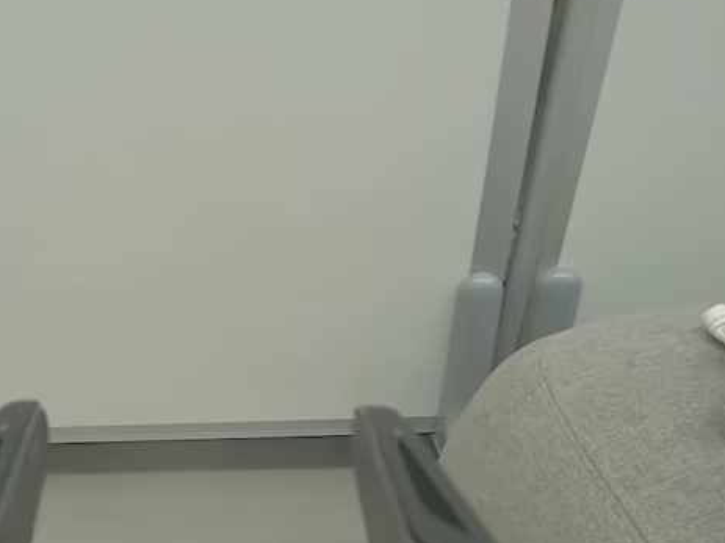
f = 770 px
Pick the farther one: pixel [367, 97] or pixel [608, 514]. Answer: Pixel [367, 97]
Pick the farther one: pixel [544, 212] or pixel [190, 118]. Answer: Pixel [544, 212]
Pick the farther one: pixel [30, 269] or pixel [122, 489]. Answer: Pixel [122, 489]
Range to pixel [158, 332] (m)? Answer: 0.69 m
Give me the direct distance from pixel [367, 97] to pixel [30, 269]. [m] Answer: 0.32 m
